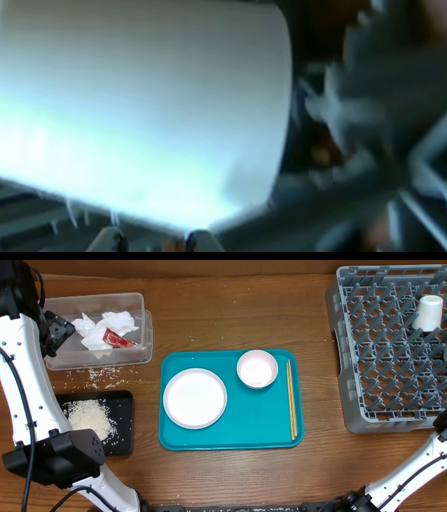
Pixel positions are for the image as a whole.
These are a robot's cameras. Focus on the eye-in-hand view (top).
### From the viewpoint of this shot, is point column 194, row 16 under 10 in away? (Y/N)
Y

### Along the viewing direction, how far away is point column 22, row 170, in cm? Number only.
14.2

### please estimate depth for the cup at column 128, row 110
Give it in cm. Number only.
13.4

